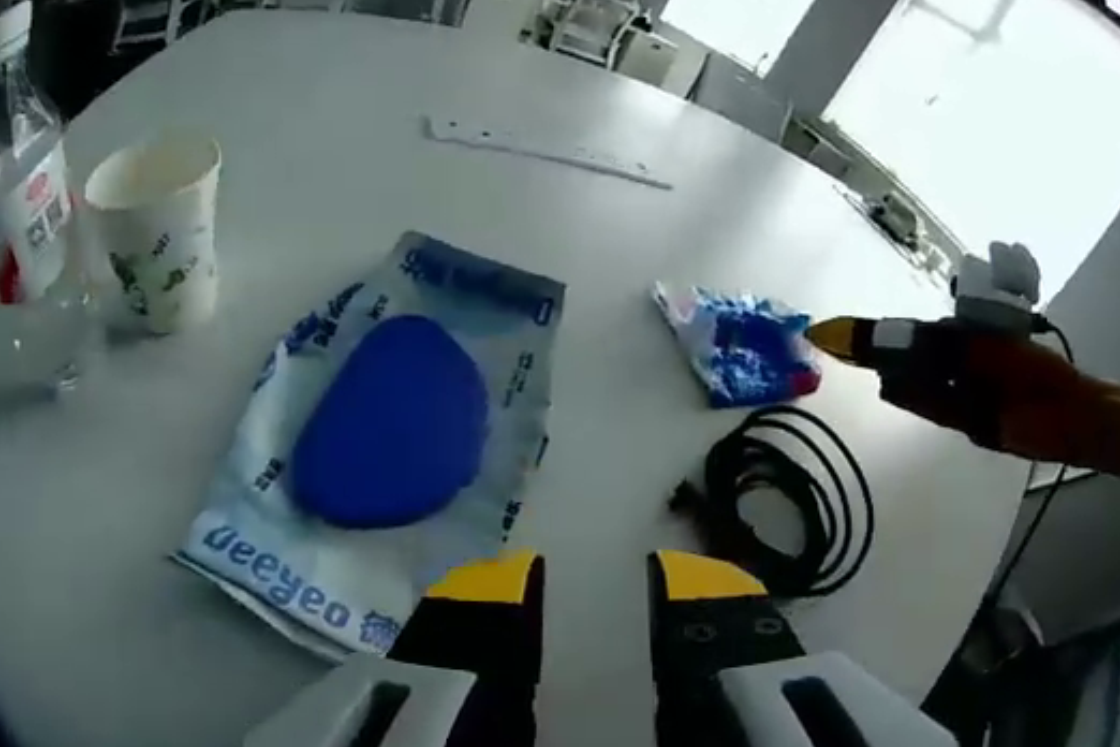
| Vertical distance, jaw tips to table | 63 millimeters |
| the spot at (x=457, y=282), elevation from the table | 17 millimeters |
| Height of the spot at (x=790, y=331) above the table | 27 millimeters |
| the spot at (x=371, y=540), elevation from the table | 0 millimeters |
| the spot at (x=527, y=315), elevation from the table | 17 millimeters |
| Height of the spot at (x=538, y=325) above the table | 16 millimeters |
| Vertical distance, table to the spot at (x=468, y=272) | 22 millimeters |
